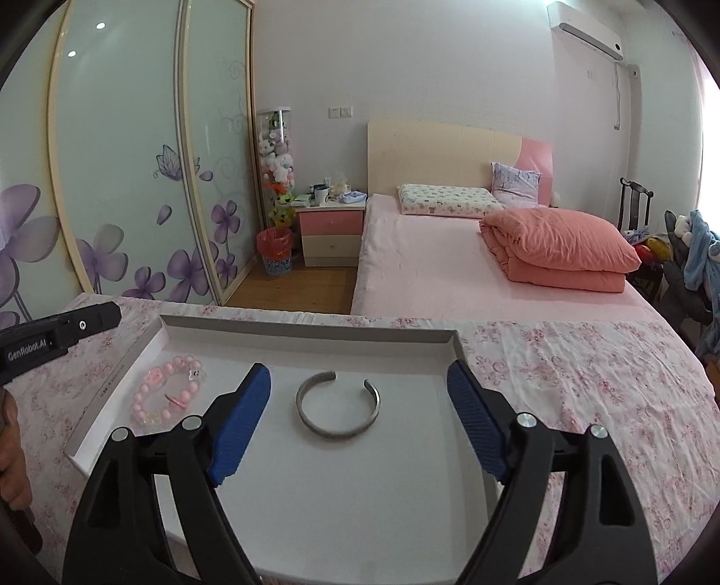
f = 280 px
Find the bed and give the pixel.
Answer:
(428,269)
From the camera's point of view, is the spot at pixel (484,512) or the folded salmon quilt farther away?
Answer:
the folded salmon quilt
The spot at pixel (504,191) from the spot at pixel (298,422), distance? No need to be exact. Spell it out.
Answer:
two thousand forty-seven millimetres
Between the spot at pixel (411,179) and the spot at pixel (342,487), which is at greater depth?
Answer:
the spot at pixel (411,179)
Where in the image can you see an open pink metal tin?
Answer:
not in this picture
